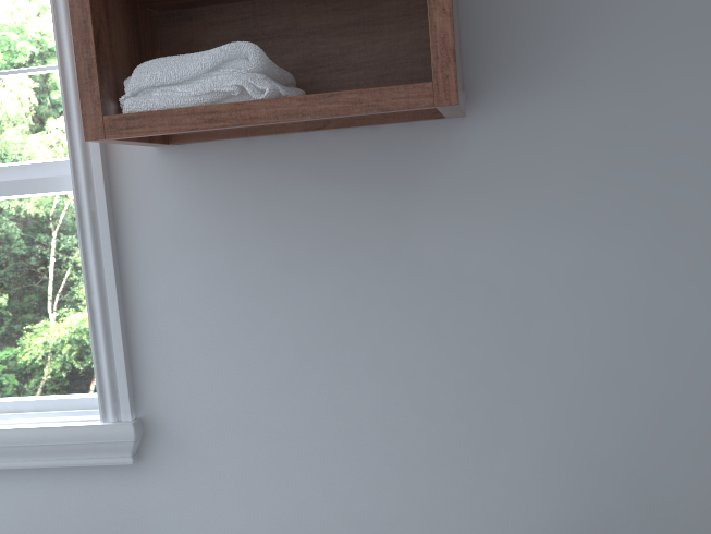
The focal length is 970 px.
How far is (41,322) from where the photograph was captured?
13662 millimetres

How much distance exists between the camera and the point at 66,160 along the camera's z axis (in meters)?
2.13

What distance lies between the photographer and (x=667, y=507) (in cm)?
195

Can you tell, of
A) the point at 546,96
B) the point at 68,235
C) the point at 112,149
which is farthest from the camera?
the point at 68,235

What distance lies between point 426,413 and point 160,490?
2.03ft

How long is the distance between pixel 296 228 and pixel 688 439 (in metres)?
0.90

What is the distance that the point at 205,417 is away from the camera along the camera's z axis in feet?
6.80

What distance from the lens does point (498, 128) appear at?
193 cm

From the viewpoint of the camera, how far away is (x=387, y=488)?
203 cm

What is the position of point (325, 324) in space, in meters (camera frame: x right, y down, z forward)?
(-0.06, 0.12, 2.02)

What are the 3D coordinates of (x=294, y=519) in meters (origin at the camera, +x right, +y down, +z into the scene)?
(-0.13, 0.55, 2.07)

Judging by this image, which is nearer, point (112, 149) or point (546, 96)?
point (546, 96)

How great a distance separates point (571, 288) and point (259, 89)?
29.1 inches

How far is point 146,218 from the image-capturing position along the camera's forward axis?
205 centimetres

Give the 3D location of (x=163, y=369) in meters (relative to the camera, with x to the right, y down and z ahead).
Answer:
(-0.42, 0.22, 2.08)

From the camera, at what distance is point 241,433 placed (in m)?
2.06

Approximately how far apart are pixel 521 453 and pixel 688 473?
13.1 inches

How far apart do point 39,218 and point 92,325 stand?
40.9ft

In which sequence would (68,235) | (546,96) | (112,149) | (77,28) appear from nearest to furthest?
1. (77,28)
2. (546,96)
3. (112,149)
4. (68,235)

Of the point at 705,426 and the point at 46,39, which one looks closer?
the point at 705,426

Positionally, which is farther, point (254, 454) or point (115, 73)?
point (254, 454)

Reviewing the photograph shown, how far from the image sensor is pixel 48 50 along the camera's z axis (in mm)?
14255

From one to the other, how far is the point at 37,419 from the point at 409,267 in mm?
909
